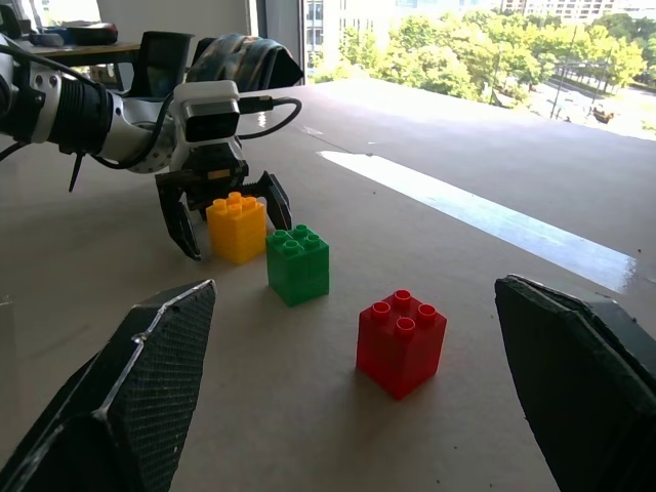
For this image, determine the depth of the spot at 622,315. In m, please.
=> 0.071 m from the camera.
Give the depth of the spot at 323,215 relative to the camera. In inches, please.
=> It's 14.7 in away.
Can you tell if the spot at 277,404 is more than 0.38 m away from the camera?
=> No.
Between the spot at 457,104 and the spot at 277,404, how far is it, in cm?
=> Approximately 71.2 cm.
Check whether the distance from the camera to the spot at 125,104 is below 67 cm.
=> Yes.
